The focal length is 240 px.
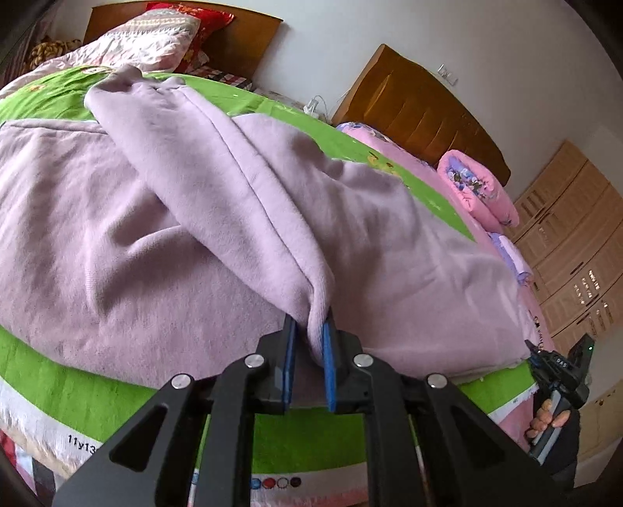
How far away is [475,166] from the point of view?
1262 mm

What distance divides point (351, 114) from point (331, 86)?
24.2 centimetres

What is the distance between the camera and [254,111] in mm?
346

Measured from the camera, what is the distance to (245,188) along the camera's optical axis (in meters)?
0.145

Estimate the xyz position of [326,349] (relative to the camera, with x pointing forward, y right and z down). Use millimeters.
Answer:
(88, 7, 35)

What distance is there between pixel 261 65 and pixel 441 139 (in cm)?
135.9

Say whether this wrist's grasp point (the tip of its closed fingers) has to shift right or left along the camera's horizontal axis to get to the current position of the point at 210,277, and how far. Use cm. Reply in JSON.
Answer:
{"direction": "left", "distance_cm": 5.4}

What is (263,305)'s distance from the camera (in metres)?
0.128

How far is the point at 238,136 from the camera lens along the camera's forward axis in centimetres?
17.4

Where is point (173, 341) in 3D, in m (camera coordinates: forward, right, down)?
(0.098, -0.065, 0.040)

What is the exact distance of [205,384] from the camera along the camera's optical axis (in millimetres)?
69

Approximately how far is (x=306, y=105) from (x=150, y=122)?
136.9cm

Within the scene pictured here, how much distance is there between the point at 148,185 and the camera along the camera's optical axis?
13.3 cm

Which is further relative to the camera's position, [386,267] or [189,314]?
[386,267]

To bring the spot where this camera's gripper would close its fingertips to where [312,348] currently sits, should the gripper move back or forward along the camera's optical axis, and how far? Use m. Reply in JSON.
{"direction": "back", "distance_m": 0.022}

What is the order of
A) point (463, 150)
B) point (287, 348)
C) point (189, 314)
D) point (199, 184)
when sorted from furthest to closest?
point (463, 150) > point (199, 184) > point (189, 314) > point (287, 348)

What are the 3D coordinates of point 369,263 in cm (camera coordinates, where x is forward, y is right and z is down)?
(20.3, 5.2, 0.4)

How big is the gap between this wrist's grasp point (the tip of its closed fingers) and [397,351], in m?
0.075

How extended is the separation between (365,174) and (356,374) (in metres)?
0.259

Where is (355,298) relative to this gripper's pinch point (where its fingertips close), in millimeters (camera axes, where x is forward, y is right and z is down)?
(41, 34, -6)

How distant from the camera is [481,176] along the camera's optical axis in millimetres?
1203

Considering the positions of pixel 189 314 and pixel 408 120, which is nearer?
pixel 189 314

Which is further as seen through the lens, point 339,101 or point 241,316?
point 339,101

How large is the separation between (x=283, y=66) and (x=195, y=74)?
1.850ft

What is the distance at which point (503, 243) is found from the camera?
1318mm

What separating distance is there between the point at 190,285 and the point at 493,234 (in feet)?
6.230

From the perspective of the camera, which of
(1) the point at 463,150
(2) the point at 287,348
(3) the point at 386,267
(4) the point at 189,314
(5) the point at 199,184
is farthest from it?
(1) the point at 463,150
